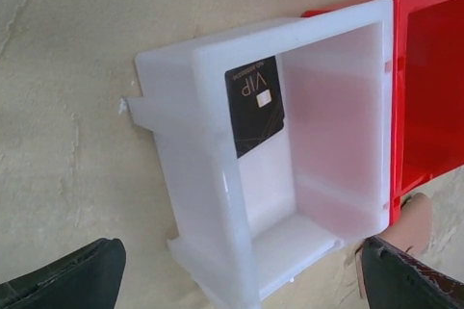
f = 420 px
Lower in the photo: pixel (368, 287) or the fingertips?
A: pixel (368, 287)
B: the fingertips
A
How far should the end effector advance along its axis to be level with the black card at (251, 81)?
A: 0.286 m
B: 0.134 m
B
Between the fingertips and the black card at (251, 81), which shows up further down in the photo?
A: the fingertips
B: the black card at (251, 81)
A
